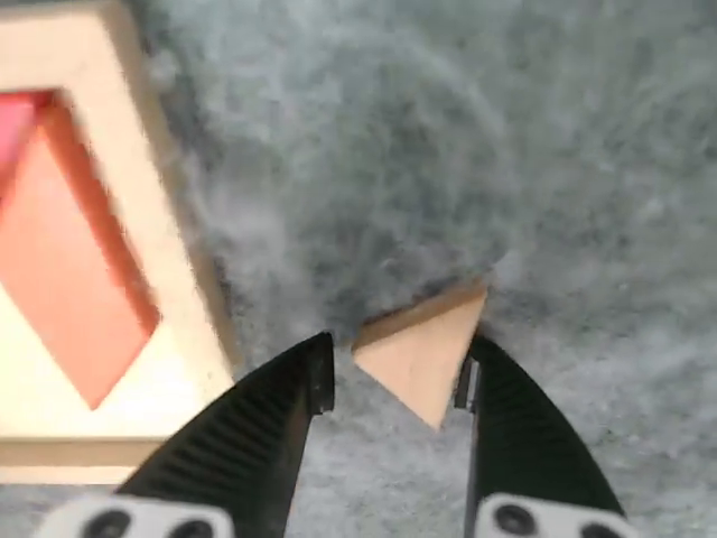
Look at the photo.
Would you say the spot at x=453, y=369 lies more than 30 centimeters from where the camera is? No
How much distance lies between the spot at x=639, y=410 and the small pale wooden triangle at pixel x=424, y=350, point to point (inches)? roughly 2.6 inches
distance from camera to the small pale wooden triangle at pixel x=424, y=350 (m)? I'd estimate 0.108 meters.
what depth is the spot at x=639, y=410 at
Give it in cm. Looks like 13.1 centimeters.
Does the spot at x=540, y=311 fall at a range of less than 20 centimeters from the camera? Yes
